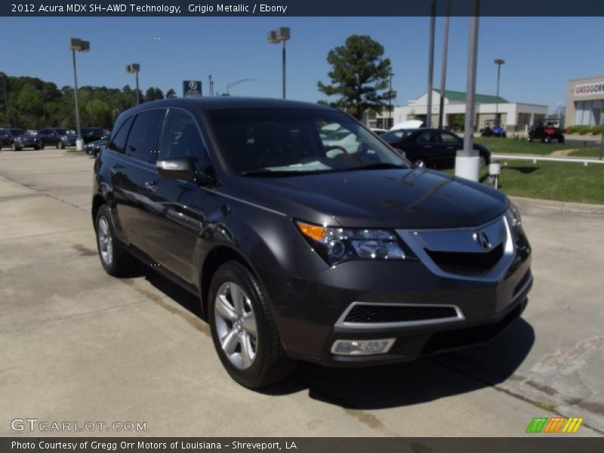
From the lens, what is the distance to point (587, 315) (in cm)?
454

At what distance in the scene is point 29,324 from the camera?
175 inches

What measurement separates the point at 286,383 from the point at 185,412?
66 centimetres

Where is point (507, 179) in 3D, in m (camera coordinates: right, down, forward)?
(4.57, -1.05, 12.11)

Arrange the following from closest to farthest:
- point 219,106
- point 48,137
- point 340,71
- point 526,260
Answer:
point 526,260 < point 219,106 < point 48,137 < point 340,71

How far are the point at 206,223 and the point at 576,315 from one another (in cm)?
318

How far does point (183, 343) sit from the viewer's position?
4.04m

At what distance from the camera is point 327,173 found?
3.67 metres

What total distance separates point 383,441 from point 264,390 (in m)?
0.84

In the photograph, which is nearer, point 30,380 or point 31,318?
point 30,380

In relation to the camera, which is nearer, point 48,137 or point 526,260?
point 526,260

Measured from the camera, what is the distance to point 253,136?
388 centimetres

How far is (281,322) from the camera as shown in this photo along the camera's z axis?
288cm

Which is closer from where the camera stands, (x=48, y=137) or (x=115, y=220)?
(x=115, y=220)

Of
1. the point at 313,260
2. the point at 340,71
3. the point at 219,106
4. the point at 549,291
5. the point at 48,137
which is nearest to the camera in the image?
the point at 313,260

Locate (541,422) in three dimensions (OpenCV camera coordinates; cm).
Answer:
(131, 107, 297)

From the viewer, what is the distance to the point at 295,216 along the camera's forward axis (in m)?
2.89

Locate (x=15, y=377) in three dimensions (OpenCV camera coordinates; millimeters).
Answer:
(-1862, 984, 3539)

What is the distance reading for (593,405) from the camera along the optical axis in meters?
3.13

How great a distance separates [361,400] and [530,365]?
49.9 inches

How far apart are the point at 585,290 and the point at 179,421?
4.02 metres

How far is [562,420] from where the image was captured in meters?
2.99

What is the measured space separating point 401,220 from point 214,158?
1.46 m
